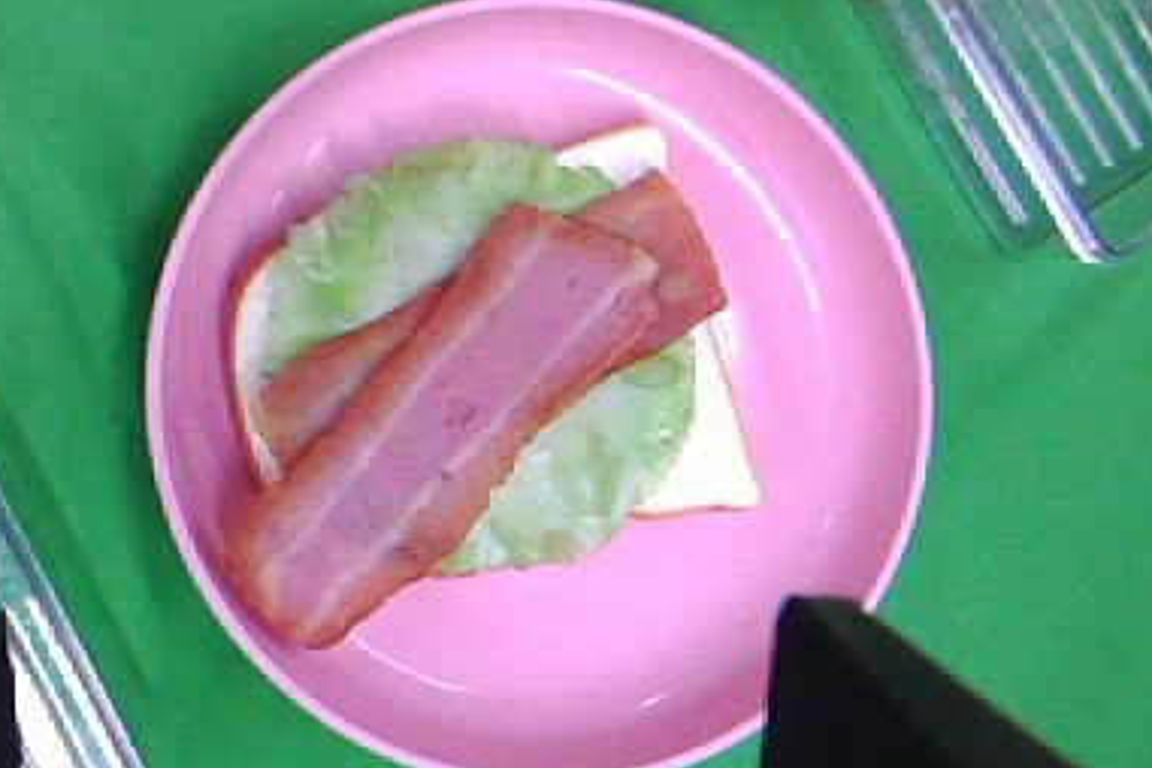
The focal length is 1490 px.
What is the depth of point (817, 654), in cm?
10.8
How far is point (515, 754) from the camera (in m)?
0.389
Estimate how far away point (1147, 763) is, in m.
0.438
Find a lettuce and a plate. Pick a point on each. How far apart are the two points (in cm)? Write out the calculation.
Lettuce: at (403, 225), depth ≈ 38.9 cm
Plate: at (612, 669), depth ≈ 41.0 cm
Difference in the image plane ≈ 13.4 cm
Depth difference = 41.0 − 38.9 = 2.1 cm
Straight-line distance = √(difference in the image plane² + depth difference²) = √(13.4² + 2.1²) = 13.6 cm
